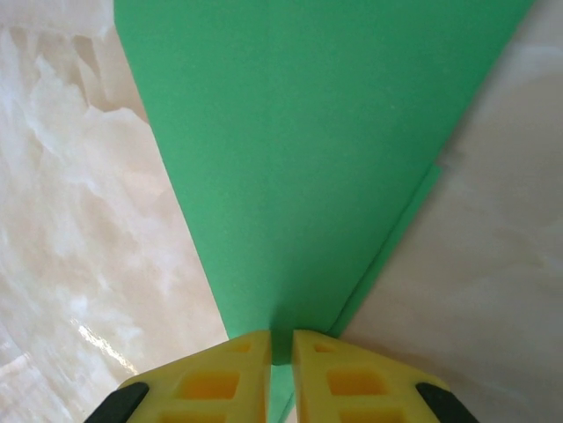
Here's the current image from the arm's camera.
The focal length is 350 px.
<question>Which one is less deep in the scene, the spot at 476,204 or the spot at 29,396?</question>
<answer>The spot at 476,204.</answer>
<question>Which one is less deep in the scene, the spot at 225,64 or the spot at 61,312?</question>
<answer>The spot at 225,64.</answer>
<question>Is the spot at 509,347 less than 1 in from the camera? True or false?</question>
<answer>False.</answer>
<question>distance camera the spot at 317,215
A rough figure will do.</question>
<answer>3 in.</answer>
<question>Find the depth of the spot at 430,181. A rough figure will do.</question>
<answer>3 in.</answer>
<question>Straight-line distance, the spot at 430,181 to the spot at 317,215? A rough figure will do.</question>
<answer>1 in.</answer>
